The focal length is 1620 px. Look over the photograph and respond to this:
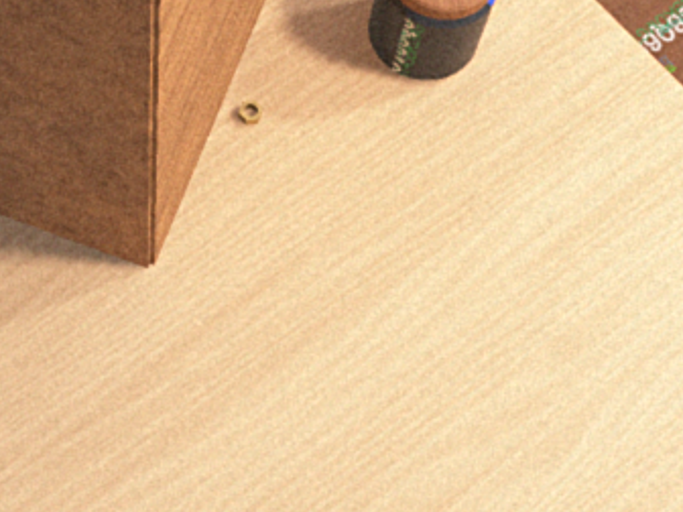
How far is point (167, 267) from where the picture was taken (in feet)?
3.751

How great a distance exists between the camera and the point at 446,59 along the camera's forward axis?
119.0 centimetres

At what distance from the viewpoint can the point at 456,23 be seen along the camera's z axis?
3.757ft

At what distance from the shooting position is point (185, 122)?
3.440ft

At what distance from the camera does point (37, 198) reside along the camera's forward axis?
109.2 centimetres

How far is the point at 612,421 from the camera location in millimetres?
1138
